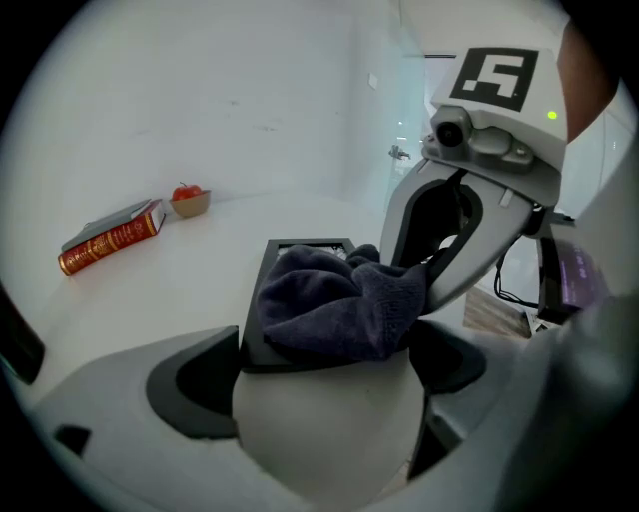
From the lens, the spot at pixel (363, 127) is about twenty-six inches away.
From the lens, the spot at pixel (244, 378) is about three inches away.
From the lens, the spot at pixel (308, 333) is about three inches away.
From the lens, the spot at pixel (394, 264) is about five inches away.
